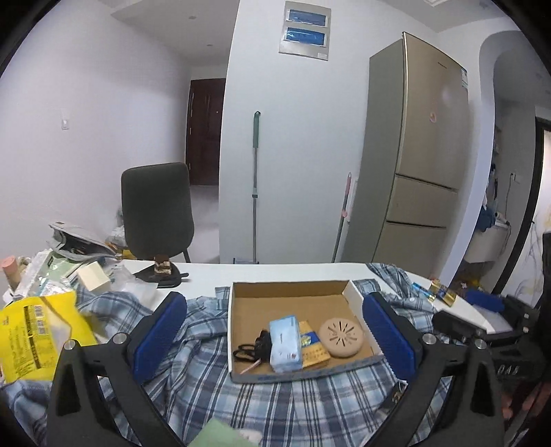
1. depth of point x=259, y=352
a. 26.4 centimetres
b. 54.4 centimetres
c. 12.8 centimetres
a
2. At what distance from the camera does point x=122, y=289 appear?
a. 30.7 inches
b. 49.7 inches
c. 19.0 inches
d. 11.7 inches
d
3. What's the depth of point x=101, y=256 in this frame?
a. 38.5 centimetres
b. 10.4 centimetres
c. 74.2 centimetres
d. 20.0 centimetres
a
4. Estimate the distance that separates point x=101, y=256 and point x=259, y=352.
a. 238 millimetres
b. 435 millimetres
b
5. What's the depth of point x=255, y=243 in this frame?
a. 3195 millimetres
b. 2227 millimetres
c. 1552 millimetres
c
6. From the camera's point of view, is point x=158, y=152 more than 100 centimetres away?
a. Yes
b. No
a
